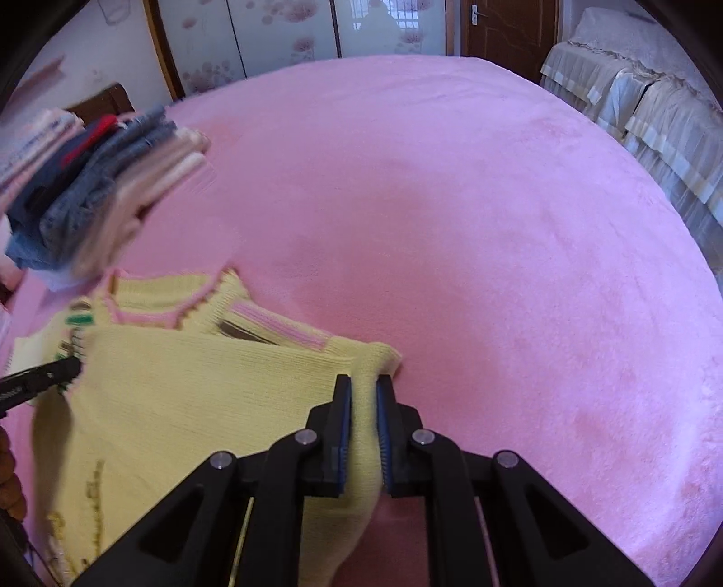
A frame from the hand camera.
Input: Depth of the sweater at pixel (180, 398) from the viewer (mm)? Tell me briefly.
Output: It's roughly 115 mm from the lens.
Input: How much distance separates the camera from pixel (392, 496) (mm)? Tell me briefly.
Output: The camera is 63 mm from pixel (392, 496).
Input: What's the range from the camera to pixel (269, 321) (mm)? Tell me briefly.
Output: Estimated at 137 mm.
Input: Compute the depth of pixel (490, 396) in camera coordinates. Give it in mm. Tell me briefly.
Output: Roughly 109 mm from the viewpoint.
Input: Is pixel (563, 229) less than 300 mm away from where the picture was taken?
Output: Yes.
Input: In the actual world, pixel (269, 321) is how far from the sweater at pixel (180, 398) (mm)? Tell me briefly.
Output: ~65 mm
